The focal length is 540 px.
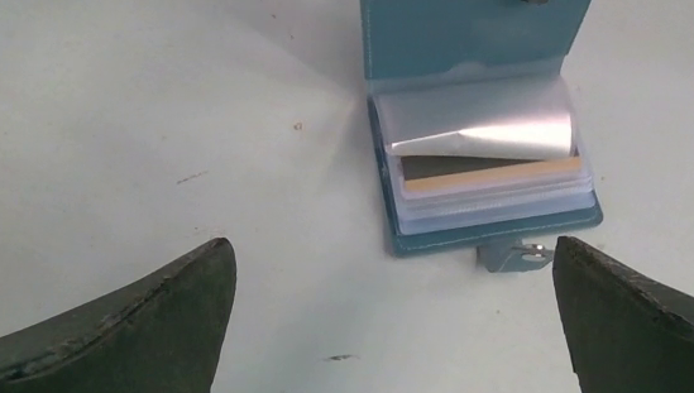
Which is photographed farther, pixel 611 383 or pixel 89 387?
pixel 611 383

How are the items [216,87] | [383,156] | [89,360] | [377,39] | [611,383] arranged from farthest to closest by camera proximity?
[216,87] → [383,156] → [377,39] → [611,383] → [89,360]

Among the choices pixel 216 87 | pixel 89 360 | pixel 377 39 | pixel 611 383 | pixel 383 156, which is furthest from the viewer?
pixel 216 87

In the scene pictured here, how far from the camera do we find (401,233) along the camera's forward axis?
0.251 meters

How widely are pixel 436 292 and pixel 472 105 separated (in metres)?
0.090

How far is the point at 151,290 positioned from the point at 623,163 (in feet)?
0.792

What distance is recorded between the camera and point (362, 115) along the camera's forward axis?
0.282 meters

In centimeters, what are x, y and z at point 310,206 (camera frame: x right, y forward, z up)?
(-1.7, 26.6, -0.5)

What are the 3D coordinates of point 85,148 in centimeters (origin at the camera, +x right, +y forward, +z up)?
(-12.9, 28.3, 2.4)

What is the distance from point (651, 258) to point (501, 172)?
0.281 feet

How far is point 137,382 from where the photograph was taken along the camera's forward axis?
3.86 inches

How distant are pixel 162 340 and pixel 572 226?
204mm

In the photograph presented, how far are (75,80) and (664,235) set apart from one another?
0.311 metres

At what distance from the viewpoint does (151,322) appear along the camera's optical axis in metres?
0.103

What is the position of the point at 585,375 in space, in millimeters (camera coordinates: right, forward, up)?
(55, 120, -41)

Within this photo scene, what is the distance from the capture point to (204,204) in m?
0.270

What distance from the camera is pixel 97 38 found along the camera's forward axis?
0.305 meters

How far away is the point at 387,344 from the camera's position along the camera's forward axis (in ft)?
0.796

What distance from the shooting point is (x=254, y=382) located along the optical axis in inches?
9.47

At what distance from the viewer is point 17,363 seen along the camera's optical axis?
0.236 ft

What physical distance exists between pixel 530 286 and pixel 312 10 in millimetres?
189

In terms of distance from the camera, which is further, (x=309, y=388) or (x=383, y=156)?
(x=383, y=156)
